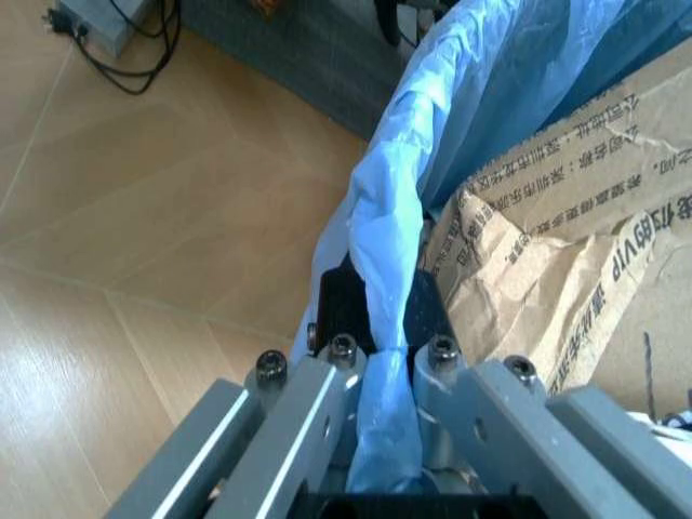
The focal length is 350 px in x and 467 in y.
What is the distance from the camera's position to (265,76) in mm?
1064

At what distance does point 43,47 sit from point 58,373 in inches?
21.77

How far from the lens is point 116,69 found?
84.3 cm

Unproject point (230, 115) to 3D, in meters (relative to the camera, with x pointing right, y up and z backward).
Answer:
(-0.314, 0.305, -0.972)

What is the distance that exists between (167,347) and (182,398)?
0.088 metres

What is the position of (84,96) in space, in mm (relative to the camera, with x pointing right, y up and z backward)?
(-595, 283, -796)

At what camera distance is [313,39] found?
3.470 feet

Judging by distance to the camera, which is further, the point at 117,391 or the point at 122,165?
the point at 122,165

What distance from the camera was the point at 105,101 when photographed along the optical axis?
2.672ft

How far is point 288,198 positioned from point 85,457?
0.625m

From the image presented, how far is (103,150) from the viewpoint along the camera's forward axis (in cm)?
78.6

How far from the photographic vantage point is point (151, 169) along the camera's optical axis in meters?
0.829

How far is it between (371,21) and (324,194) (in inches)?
20.99

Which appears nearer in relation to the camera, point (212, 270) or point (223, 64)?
point (212, 270)

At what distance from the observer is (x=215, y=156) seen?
3.013 ft

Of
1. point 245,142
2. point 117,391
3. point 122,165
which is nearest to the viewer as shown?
point 117,391

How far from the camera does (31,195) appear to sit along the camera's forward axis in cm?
70.0

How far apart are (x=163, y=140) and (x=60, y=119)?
204 mm

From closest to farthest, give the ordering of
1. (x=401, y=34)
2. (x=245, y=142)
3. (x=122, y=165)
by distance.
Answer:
(x=122, y=165) → (x=245, y=142) → (x=401, y=34)

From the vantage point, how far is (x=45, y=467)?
61.3cm

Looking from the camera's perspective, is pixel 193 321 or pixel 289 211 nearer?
pixel 193 321

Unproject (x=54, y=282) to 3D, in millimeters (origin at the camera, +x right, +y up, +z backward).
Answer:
(-572, -32, -685)

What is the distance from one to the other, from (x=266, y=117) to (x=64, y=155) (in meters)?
0.493
